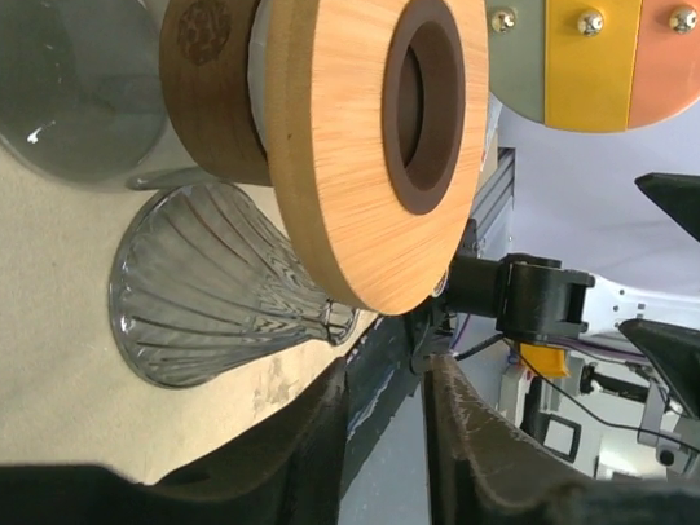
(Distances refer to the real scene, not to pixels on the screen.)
Between the point at x=500, y=292 and the point at x=601, y=237, how far is it?
The distance is about 13.5 inches.
If I'm looking through this camera, how far away is the point at x=500, y=292?
Its depth is about 21.9 inches.
what depth is the point at x=447, y=162 at
Estimated at 7.0 inches.
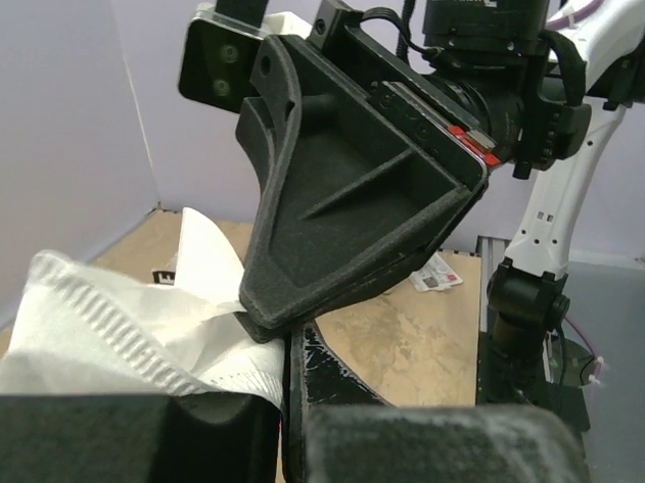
Between the point at x=381, y=247 and the point at x=359, y=106, how far is it?
The distance is about 2.3 inches.
If I'm looking through this camera, how far away is the point at x=236, y=65?
Its depth is about 8.3 inches.
what depth is the point at x=412, y=330 at
Estimated at 25.8 inches.
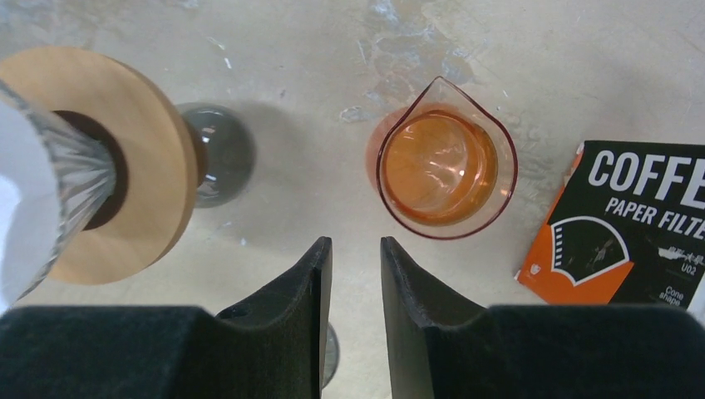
Between the point at x=119, y=232 and the point at x=129, y=68, how far is it?
The distance is about 3.2 inches.
If I'm looking through this camera, how far away is the point at x=124, y=143?
Its depth is about 6.9 inches.
what depth is the point at x=119, y=232 at
Estimated at 7.2 inches.
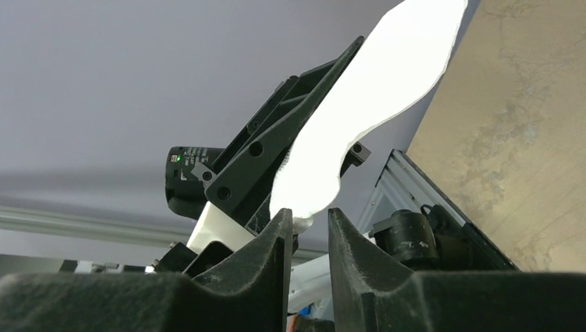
Between the point at x=414, y=326 and the point at x=545, y=171, how far is it?
The distance is about 18.6 inches.
If I'm looking through this camera, how far away is the point at x=463, y=221?
Its depth is about 19.9 inches.
what depth is the point at x=245, y=252 at
Estimated at 3.7 inches.
